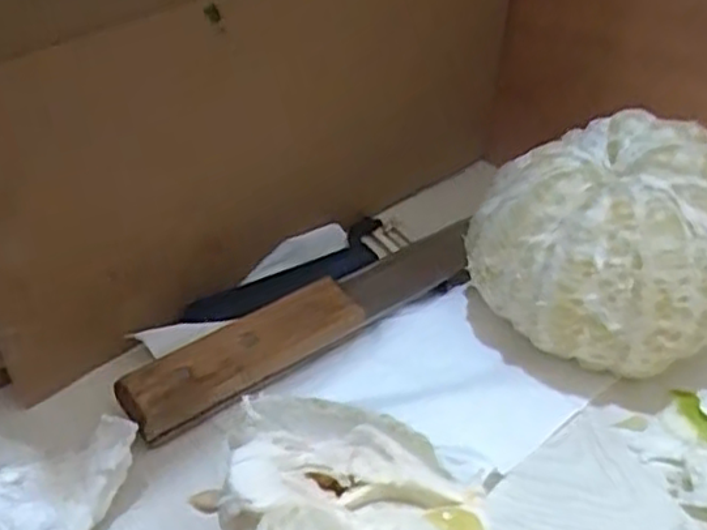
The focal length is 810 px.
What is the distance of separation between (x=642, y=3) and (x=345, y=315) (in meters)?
0.206

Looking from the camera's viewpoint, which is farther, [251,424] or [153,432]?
[153,432]

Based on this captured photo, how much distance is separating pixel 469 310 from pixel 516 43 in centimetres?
15.4

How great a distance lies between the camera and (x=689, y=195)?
322 millimetres

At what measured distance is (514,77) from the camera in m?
0.441

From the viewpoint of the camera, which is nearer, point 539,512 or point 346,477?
point 346,477

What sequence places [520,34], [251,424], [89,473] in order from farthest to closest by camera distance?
1. [520,34]
2. [89,473]
3. [251,424]

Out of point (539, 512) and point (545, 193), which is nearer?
point (539, 512)

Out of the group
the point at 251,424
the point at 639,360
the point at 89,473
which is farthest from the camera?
the point at 639,360

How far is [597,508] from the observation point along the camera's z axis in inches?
11.79

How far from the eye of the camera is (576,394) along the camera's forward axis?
34.3 centimetres

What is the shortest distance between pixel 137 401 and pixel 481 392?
14.1 cm

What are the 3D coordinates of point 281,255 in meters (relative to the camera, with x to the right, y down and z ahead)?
(-0.036, -0.005, 0.405)

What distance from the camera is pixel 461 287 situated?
0.393 metres

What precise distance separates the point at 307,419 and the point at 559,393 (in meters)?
0.124

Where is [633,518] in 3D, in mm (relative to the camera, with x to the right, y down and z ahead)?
(102, 93, 295)

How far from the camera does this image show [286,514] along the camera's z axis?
0.227 meters

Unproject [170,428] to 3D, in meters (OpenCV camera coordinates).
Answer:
(-0.073, 0.066, 0.324)

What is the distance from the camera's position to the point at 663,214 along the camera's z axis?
1.015ft

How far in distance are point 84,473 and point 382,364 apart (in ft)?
0.424

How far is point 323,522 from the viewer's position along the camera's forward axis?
0.751ft

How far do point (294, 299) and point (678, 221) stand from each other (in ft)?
0.530

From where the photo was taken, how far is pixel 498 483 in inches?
12.10
